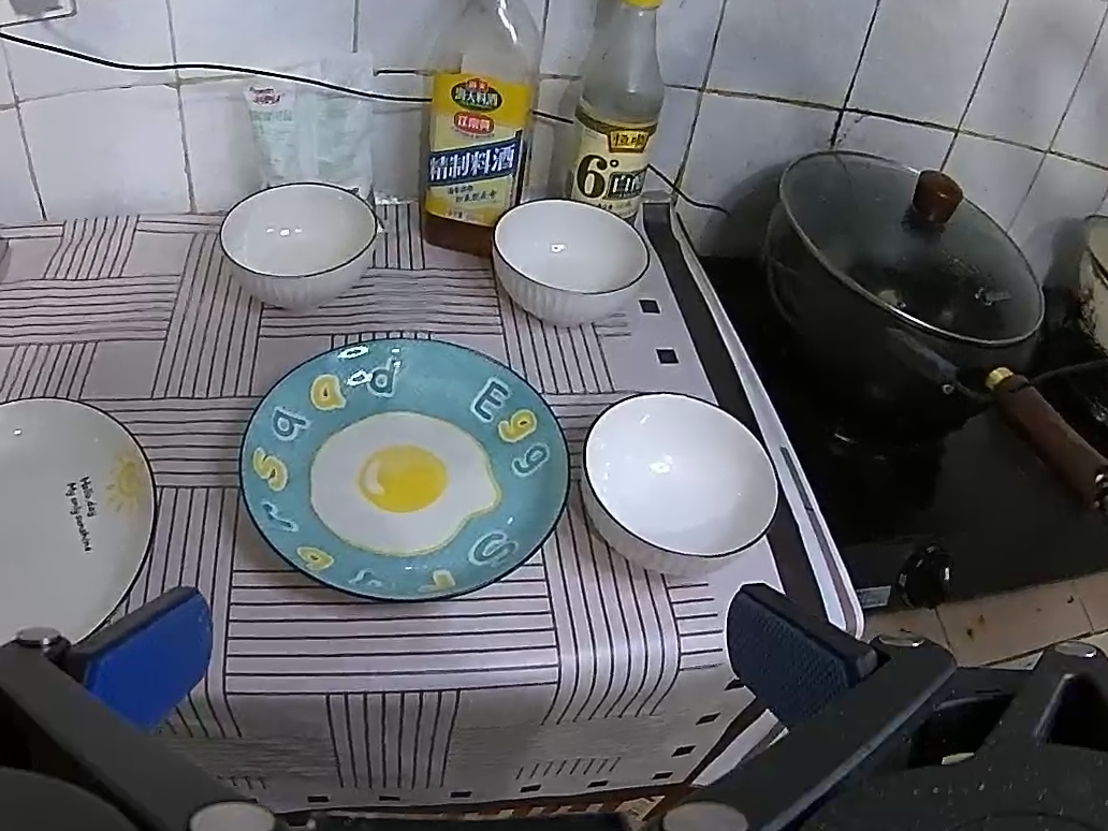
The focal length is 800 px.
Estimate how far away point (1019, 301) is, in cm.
53.5
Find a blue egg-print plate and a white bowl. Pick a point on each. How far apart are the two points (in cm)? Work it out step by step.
Blue egg-print plate: pixel (397, 466), depth: about 49.8 cm
White bowl: pixel (678, 491), depth: about 48.7 cm
Difference in the image plane: about 17.7 cm
Depth difference = 49.8 - 48.7 = 1.1 cm
Total distance = sqrt(difference in the image plane^2 + depth difference^2) = sqrt(17.7^2 + 1.1^2) = 17.7 cm
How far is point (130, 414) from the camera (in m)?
0.517
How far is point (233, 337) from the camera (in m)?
0.575
